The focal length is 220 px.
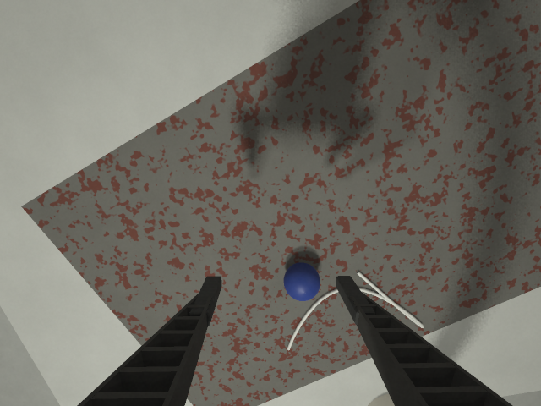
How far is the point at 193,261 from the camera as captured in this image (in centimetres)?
26.9

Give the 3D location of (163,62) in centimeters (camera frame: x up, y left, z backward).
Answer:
(14.1, 10.7, -21.5)

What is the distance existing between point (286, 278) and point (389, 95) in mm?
227

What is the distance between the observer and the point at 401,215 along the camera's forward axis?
10.16 inches

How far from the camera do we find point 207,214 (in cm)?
25.4

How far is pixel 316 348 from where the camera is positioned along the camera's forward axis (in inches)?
11.99

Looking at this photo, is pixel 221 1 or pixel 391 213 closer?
pixel 221 1

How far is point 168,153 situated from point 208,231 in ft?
0.32

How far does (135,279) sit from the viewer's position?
27.4 cm

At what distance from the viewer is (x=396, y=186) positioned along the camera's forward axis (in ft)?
0.82

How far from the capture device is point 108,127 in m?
0.23

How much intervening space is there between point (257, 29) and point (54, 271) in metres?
0.37

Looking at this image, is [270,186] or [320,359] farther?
[320,359]

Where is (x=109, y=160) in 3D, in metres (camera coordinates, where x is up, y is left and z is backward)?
(0.047, 0.177, -0.237)

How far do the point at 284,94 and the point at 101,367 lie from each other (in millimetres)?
439

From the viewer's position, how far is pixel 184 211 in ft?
0.83

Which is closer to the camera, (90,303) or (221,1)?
(221,1)
